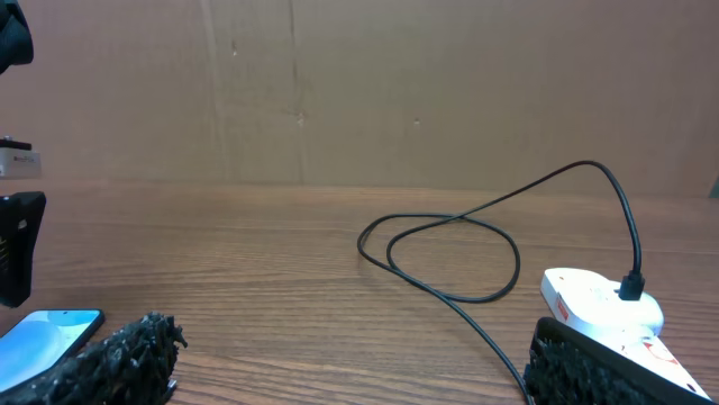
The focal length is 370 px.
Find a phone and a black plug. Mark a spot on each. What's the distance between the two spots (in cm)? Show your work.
Phone: pixel (53, 331), depth ≈ 33.2 cm
Black plug: pixel (633, 281), depth ≈ 27.7 cm
Offset in the image plane ≈ 49.5 cm
Depth offset = 33.2 - 27.7 = 5.5 cm
Distance = √(offset in the image plane² + depth offset²) = √(49.5² + 5.5²) = 49.8 cm
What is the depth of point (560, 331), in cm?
8.4
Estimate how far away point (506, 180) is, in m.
0.60
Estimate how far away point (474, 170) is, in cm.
60.3
